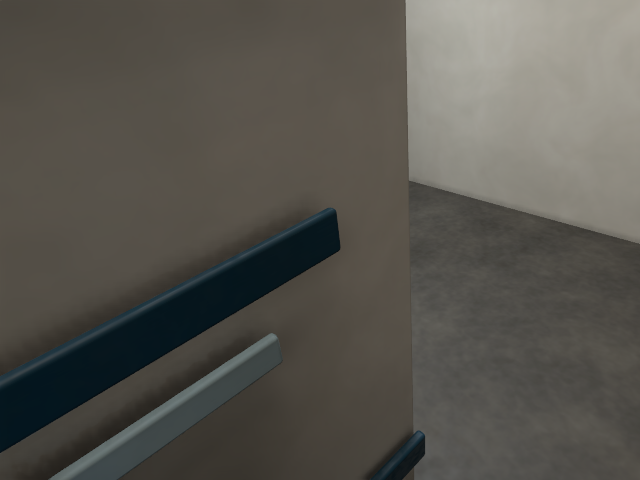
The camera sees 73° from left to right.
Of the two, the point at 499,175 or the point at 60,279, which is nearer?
the point at 60,279

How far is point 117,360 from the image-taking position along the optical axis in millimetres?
502

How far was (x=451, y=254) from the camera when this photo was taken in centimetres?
265.1

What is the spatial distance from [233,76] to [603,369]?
195.4 centimetres

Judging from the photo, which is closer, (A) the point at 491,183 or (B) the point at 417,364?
(B) the point at 417,364

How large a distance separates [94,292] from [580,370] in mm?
1944

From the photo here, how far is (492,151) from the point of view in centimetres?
296.9

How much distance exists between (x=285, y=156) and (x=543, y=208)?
270.8 centimetres

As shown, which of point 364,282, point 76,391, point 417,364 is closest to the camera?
point 76,391

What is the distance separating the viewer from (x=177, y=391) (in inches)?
25.36

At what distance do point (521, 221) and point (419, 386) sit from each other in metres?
1.582

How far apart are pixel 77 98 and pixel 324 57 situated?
0.340 meters

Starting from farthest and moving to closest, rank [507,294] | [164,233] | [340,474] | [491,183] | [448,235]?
[491,183] → [448,235] → [507,294] → [340,474] → [164,233]

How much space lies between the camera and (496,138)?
2906 millimetres

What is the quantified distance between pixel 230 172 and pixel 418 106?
2974 mm

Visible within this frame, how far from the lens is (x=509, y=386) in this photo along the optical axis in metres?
1.785

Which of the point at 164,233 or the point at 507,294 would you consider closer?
the point at 164,233

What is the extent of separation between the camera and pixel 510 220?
290.9cm

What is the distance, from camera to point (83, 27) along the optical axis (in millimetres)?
425

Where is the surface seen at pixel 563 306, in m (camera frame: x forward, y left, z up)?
(2.146, -1.216, -0.332)

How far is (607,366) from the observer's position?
181.0cm

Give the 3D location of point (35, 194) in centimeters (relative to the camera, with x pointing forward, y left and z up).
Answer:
(44.3, 29.3, 4.7)

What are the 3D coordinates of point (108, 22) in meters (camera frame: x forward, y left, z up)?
(0.437, 0.215, 0.221)
